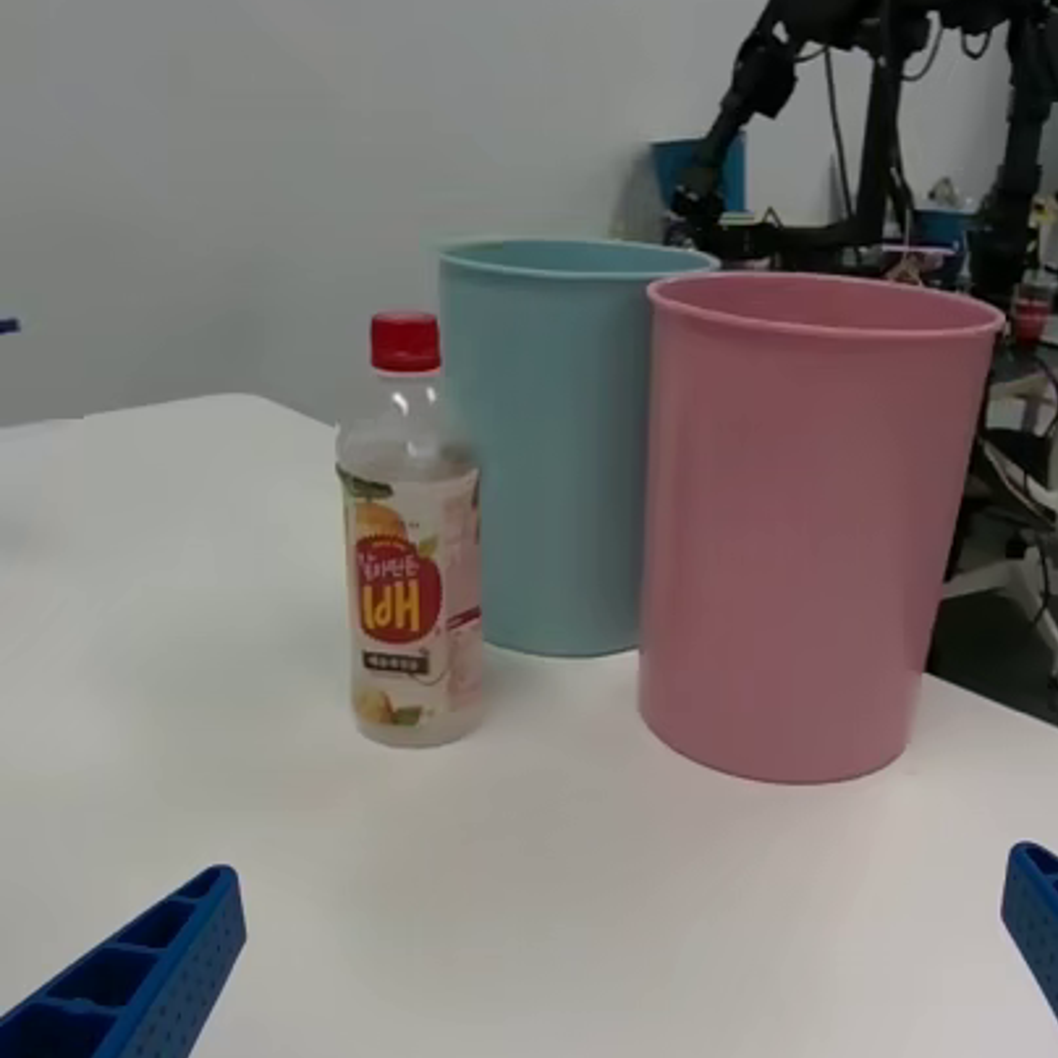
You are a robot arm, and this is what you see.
- Pulling the pink bin seen at [805, 485] toward the side edge of the photo it's farthest from: left or right?
= left
- If told to leave out the wider object, which of the cap seen at [391, 339] or the bottle seen at [412, 496] would you keep?
= the cap
- To set a cup down as far from the pink bin seen at [805, 485] as possible, which side of the image should it go on, left or right?
= left
- If the cap seen at [391, 339] and the pink bin seen at [805, 485] were each laid flat in a case, which would need the longer case, the pink bin seen at [805, 485] or the cap seen at [391, 339]?
= the pink bin
